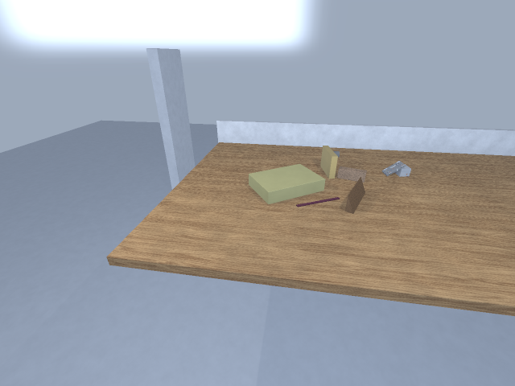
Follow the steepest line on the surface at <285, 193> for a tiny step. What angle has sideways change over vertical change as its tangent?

1°

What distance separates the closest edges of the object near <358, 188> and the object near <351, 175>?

7.7 centimetres

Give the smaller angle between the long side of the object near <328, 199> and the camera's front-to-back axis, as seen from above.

72°

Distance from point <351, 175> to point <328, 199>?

19.4 centimetres

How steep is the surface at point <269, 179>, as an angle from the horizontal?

0°

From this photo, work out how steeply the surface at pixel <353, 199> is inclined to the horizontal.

66°

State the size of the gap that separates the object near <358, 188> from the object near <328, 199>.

3.6 centimetres

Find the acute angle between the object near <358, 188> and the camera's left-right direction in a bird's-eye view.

57°

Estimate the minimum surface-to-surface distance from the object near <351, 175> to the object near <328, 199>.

15.6 centimetres

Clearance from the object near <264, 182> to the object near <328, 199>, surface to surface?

4.3 centimetres

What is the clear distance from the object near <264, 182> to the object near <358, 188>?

10.0 centimetres

